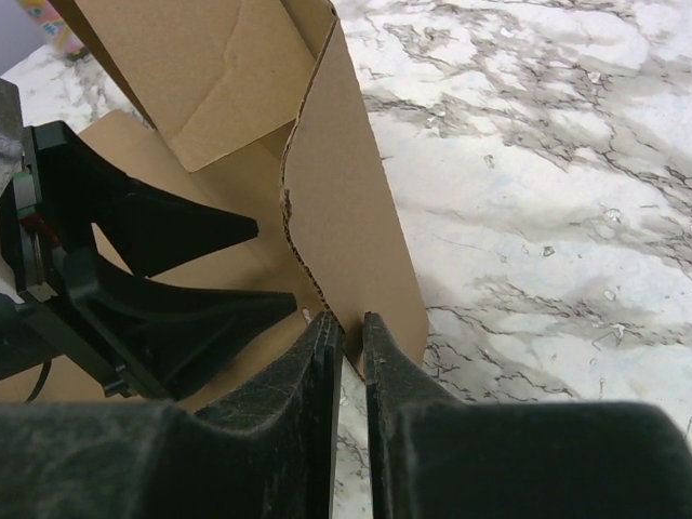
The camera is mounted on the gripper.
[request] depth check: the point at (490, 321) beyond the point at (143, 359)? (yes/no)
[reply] Yes
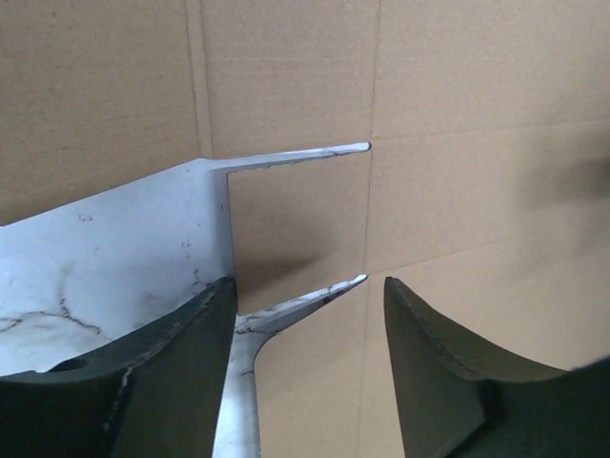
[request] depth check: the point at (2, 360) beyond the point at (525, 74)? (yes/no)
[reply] No
